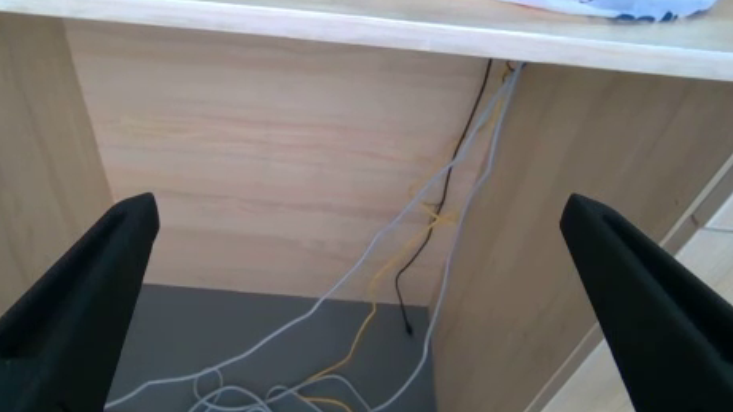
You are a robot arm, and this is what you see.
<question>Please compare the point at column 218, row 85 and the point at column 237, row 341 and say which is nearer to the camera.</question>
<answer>point at column 218, row 85</answer>
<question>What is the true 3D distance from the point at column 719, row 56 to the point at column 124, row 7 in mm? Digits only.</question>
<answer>370</answer>
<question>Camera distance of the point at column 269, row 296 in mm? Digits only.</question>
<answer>1284</answer>
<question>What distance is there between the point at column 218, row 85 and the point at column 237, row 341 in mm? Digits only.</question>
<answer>605</answer>
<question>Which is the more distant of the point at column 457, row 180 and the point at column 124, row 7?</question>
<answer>point at column 457, row 180</answer>
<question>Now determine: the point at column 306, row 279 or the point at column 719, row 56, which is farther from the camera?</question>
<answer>point at column 306, row 279</answer>
